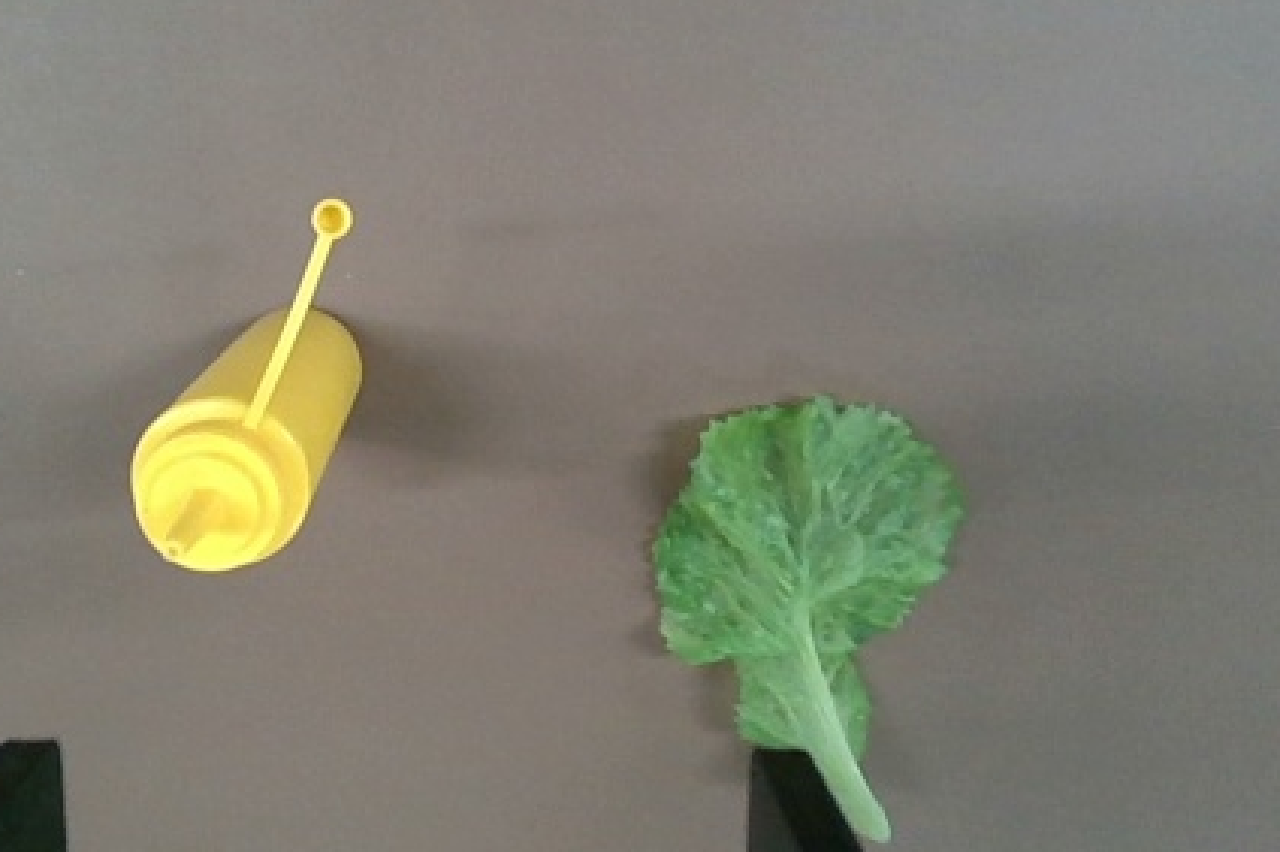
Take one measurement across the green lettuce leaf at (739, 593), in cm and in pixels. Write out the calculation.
Real span ≈ 9.8 cm
Opposite edges: (652, 573), (891, 628)
Span in pixels = √((891 − 652)² + (628 − 573)²) = 245 px
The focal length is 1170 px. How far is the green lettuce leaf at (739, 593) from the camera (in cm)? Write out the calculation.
Distance = focal length × real span / span in pixels = 1170 × 9.8 / 245 = 46.8 cm
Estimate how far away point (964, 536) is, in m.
0.463
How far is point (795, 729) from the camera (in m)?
0.450
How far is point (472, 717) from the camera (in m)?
0.477
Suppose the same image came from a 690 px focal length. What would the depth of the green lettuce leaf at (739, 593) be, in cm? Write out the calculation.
Distance = focal length × real span / span in pixels = 690 × 9.8 / 245 = 27.6 cm
